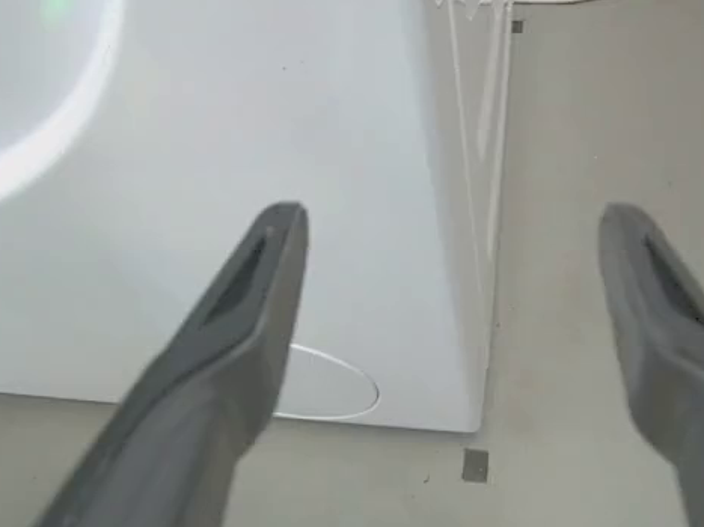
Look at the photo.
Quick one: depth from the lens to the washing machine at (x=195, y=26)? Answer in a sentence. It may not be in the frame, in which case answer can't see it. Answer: The camera is 228 mm from the washing machine at (x=195, y=26).
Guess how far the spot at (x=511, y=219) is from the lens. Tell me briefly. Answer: Looks like 597 mm.
